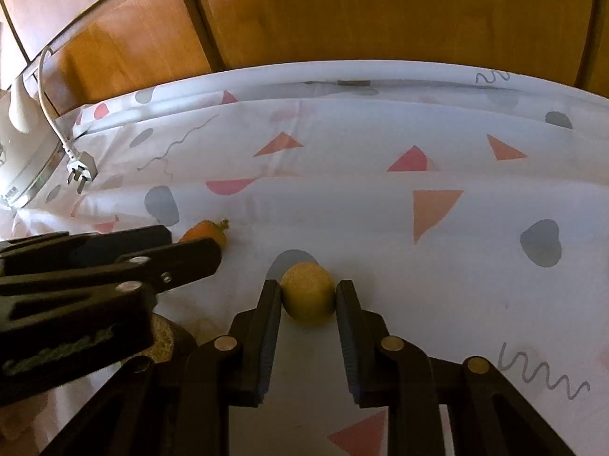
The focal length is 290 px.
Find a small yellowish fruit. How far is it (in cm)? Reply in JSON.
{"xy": [307, 285], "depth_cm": 11.5}
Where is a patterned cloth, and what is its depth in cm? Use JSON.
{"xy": [510, 219], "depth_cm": 12.0}
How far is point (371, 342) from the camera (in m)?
0.080
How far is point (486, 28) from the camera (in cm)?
17.0
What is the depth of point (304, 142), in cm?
19.6
